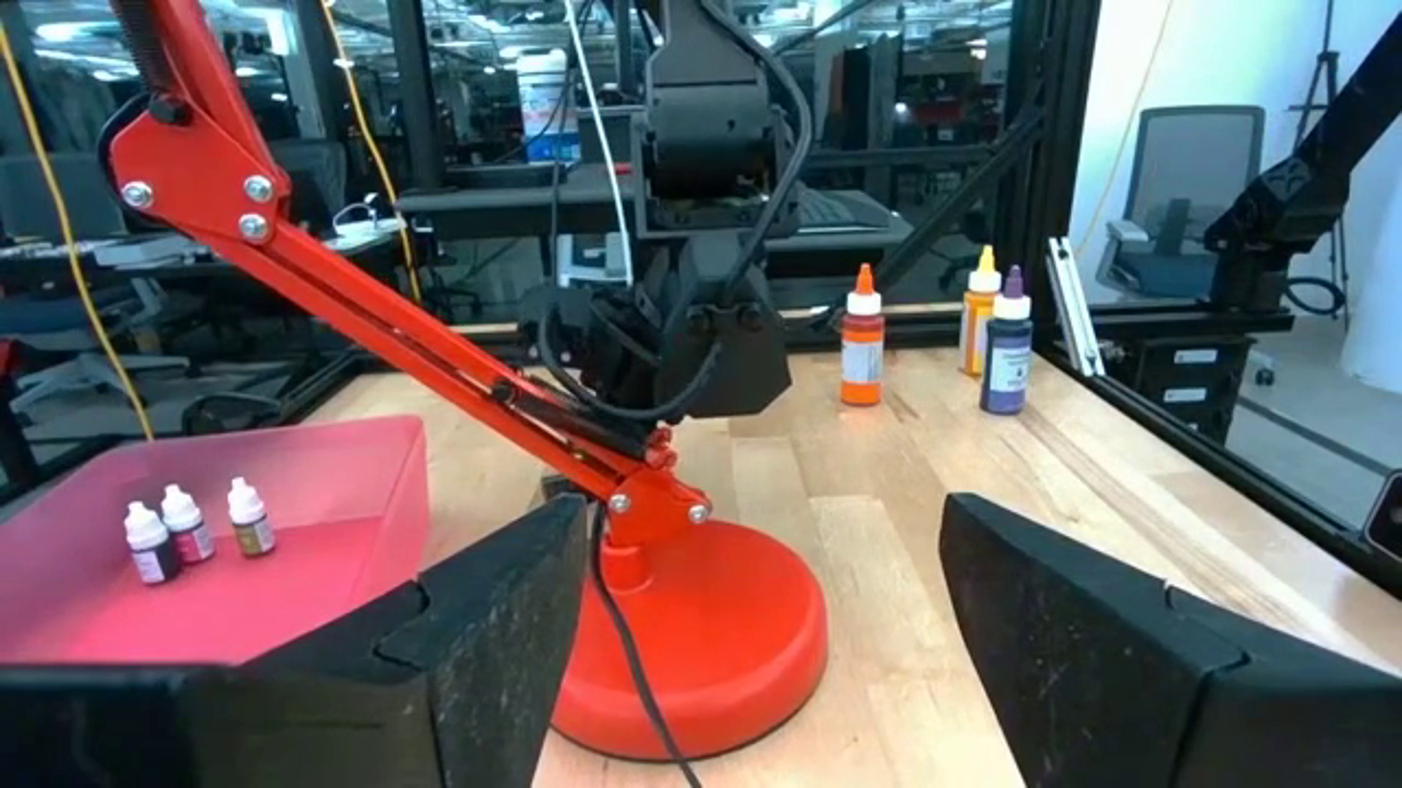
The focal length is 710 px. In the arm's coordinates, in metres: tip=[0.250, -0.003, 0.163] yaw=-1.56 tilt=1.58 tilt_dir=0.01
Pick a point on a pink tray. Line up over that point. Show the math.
Pink tray: pixel (329, 493)
Going straight down, the gripper lands: below the picture
Gap right in the picture: about -0.264 m
Gap up in the picture: about 0.320 m
Picture right, in the arm's axes = (cos(yaw), sin(yaw)) = (cos(-1.56), sin(-1.56)) = (0.011, -1.000)
Picture up, in the arm's axes = (-sin(yaw), cos(yaw)) = (1.000, 0.011)
Move = gap right * picture right + gap up * picture up = -0.264 * (0.011, -1.000) + 0.320 * (1.000, 0.011) = (0.317, 0.268) m
New position = tip + move = (0.250, -0.003) + (0.317, 0.268) = (0.567, 0.265) m
Distance to move = sqrt(0.317^2 + 0.268^2) = 0.415 m
Already lined up (within 0.02 m)? 0.415 >= 0.02, so no
